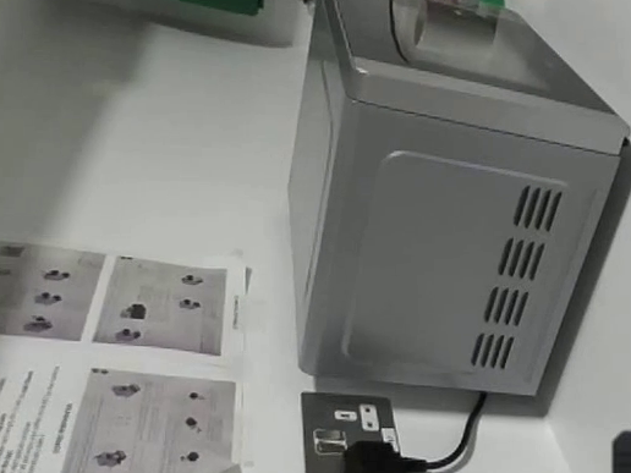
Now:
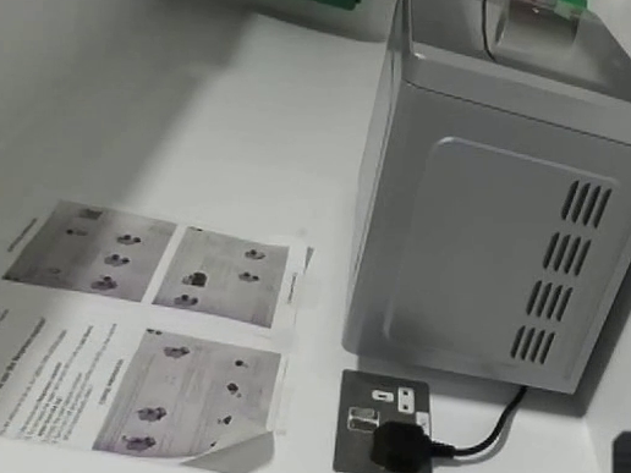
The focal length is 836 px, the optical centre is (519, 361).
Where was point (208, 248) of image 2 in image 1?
[142, 277]
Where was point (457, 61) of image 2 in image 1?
[399, 74]
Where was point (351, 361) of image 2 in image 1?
[308, 382]
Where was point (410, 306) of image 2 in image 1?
[367, 322]
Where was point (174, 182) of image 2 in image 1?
[94, 209]
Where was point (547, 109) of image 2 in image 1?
[494, 117]
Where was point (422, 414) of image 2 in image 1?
[388, 431]
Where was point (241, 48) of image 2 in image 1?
[144, 62]
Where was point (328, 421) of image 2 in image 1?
[294, 446]
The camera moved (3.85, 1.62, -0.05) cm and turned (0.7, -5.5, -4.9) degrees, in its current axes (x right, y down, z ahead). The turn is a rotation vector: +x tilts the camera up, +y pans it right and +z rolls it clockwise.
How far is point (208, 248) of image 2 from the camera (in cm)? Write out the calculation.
In image 1: (142, 277)
Lens distortion: small
Without the rotation = (142, 277) rotated by (-0.7, 5.5, 4.9) degrees = (243, 263)
Shift in x = 243 − 208 = 35 px
Pixels from centre = 243 − 519 = -276 px
Depth = (focal length × move right − pixels from centre × move ahead) ÷ shift = (836 × 3.85 − (-276) × (-0.05)) ÷ 35 = (3218.6 − 13.8) ÷ 35 = 3204.8 ÷ 35 = 91.6 cm
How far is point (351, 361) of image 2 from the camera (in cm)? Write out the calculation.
In image 1: (308, 382)
Lens distortion: small
Without the rotation = (308, 382) rotated by (-0.7, 5.5, 4.9) degrees = (390, 377)
Shift in x = 390 − 351 = 39 px
Pixels from centre = 390 − 519 = -129 px
Depth = (focal length × move right − pixels from centre × move ahead) ÷ shift = (836 × 3.85 − (-129) × (-0.05)) ÷ 39 = (3218.6 − 6.45) ÷ 39 = 3212.15 ÷ 39 = 82.4 cm
